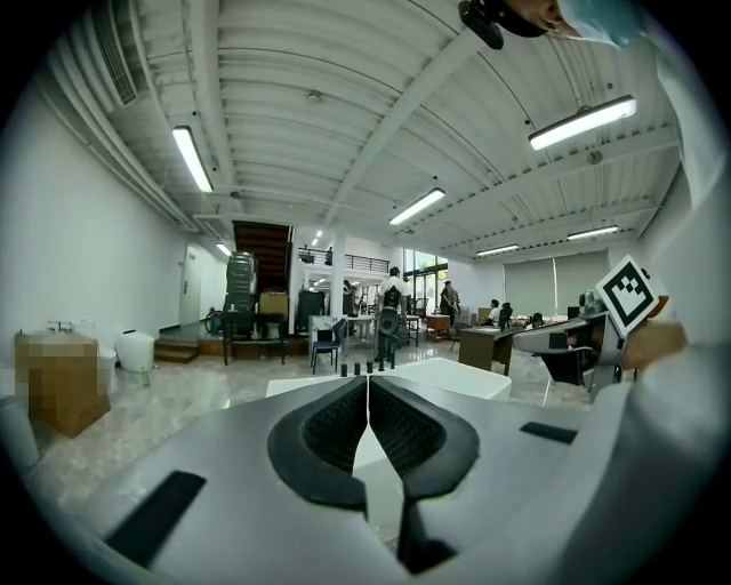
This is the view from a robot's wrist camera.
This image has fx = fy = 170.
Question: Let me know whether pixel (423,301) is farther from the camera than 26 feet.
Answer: no

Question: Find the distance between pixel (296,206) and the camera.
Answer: 9.9 feet

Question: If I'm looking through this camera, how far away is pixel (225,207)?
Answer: 8.5 feet

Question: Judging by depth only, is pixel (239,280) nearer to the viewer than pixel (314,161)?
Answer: no

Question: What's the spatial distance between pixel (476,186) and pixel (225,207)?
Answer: 14.6 feet

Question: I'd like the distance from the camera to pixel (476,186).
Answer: 7.0 feet

